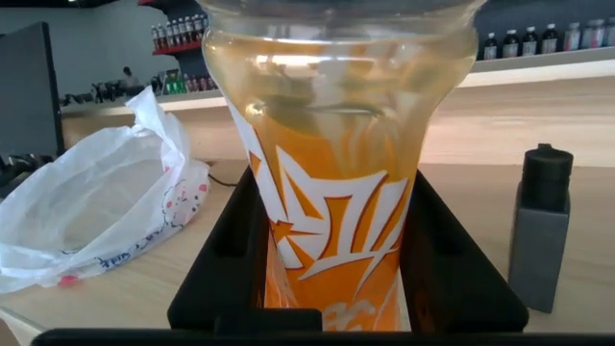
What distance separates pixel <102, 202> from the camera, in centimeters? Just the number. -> 57.0
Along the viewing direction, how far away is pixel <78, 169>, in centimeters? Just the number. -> 53.3
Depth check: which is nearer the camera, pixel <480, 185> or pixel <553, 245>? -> pixel <553, 245>
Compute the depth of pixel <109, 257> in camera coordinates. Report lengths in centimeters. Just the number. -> 43.2
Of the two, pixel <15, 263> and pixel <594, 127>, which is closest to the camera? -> pixel <15, 263>
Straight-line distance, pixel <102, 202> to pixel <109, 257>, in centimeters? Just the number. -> 18.1
